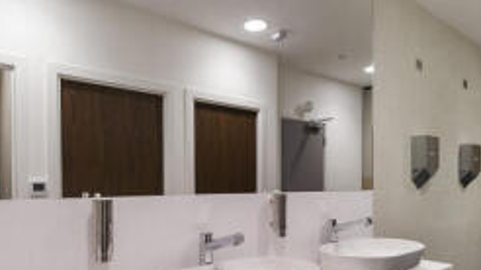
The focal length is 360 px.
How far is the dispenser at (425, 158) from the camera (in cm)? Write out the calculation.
Endpoints: (421, 134), (421, 188)
True size ≈ 39.1 cm
Size in the image = 188 - 134 = 54 px
Distance = focal length × true size / size in the image = 360 × 39.1 / 54 = 260.7 cm
